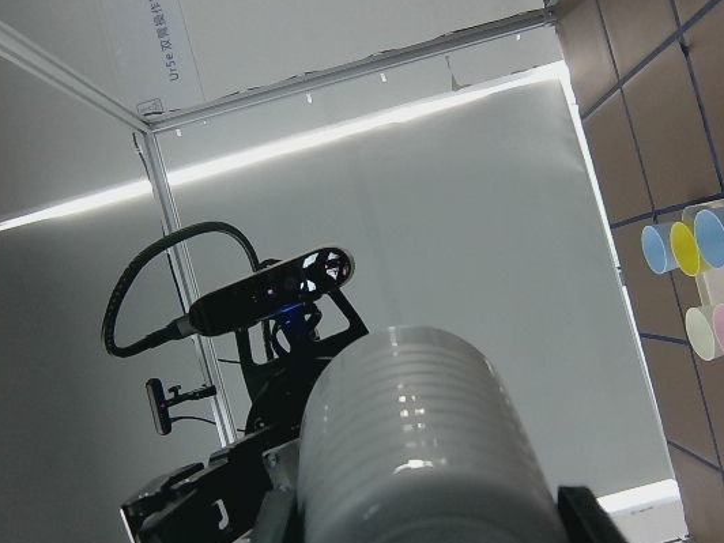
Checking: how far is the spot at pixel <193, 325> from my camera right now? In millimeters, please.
About 331 millimeters.

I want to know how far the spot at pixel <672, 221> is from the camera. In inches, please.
About 41.6 inches.

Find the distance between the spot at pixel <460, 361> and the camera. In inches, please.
About 6.6 inches.

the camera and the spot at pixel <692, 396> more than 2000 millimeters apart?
No.

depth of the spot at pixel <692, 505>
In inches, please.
About 50.3 inches.

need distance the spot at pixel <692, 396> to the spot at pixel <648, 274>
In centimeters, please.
About 24.1 centimeters.

